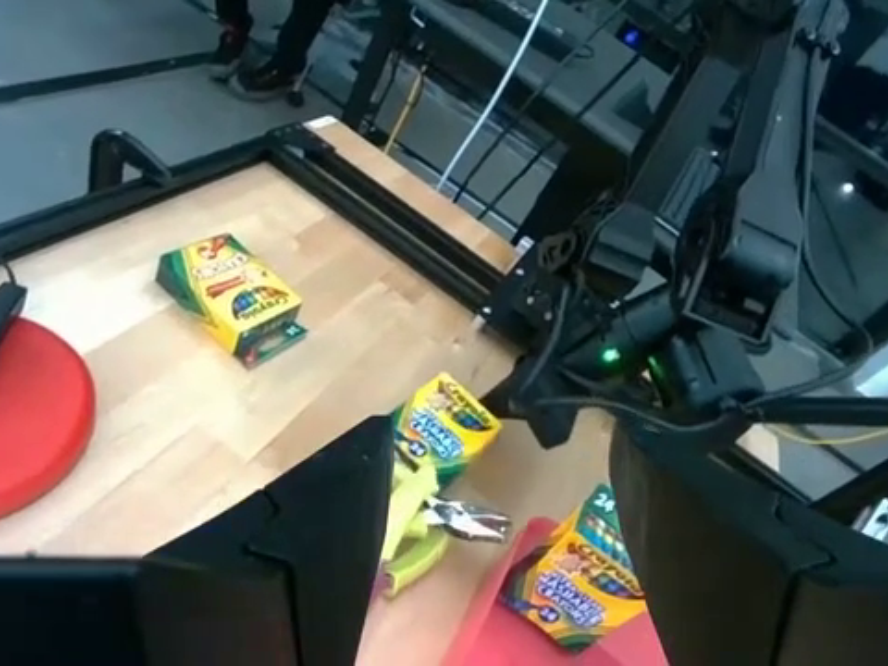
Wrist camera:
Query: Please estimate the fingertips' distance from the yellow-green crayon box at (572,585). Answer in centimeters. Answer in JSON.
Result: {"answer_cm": 34.6}
